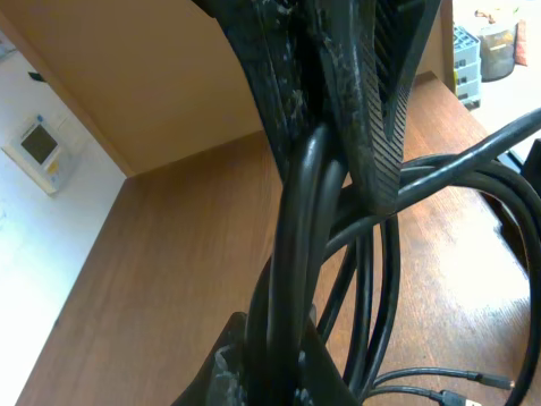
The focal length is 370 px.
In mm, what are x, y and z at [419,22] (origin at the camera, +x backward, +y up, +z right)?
(-89, 44, 36)

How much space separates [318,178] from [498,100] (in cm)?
238.4

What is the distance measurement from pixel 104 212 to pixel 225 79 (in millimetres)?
421

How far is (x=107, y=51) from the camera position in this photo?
80.1 centimetres

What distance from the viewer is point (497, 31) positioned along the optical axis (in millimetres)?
2047

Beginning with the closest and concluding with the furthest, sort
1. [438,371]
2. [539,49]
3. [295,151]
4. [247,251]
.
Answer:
[295,151]
[438,371]
[247,251]
[539,49]

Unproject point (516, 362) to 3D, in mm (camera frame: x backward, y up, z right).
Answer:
(-347, -154, 238)

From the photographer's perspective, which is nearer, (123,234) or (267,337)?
(267,337)

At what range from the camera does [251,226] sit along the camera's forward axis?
0.65 meters

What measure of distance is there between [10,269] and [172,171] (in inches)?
16.02

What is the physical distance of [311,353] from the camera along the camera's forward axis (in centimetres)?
7.1

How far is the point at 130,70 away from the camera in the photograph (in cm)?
82.7

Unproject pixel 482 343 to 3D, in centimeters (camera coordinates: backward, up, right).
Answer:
(-37.1, -14.4, 21.8)

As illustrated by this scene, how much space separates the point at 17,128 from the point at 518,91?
2322 mm

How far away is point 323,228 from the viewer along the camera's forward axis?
0.07 metres

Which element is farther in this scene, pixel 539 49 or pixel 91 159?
pixel 539 49

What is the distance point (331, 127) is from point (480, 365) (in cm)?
38.8

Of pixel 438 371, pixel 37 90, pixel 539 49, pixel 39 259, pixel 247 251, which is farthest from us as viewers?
pixel 539 49

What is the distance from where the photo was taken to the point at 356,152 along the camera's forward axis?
74 mm

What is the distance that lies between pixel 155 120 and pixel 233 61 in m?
0.24

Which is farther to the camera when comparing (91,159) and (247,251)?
(91,159)

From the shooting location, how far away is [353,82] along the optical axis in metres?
0.07

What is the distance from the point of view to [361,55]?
69 millimetres
